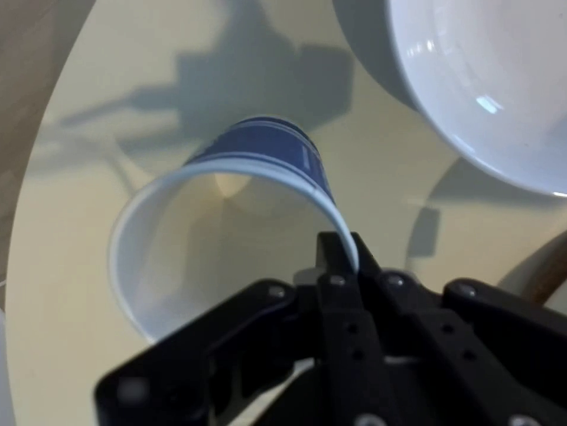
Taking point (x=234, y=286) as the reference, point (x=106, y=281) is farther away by 0.10 m.
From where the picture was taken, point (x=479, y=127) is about 0.20 m away.
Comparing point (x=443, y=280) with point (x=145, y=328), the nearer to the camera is point (x=145, y=328).
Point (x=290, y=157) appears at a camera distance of 0.16 m.
